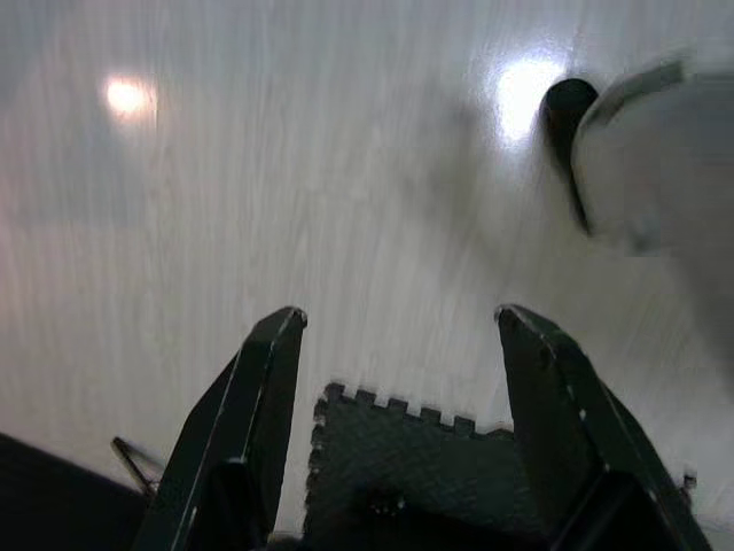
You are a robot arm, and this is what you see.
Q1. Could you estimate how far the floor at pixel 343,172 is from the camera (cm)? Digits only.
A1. 64.9

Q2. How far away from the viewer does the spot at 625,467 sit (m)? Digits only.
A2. 0.066

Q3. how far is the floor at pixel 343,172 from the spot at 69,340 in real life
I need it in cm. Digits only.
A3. 62.3

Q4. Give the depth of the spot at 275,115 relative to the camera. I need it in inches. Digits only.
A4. 24.6

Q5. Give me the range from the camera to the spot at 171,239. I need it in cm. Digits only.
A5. 74.0

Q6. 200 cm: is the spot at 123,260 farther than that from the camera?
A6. nope

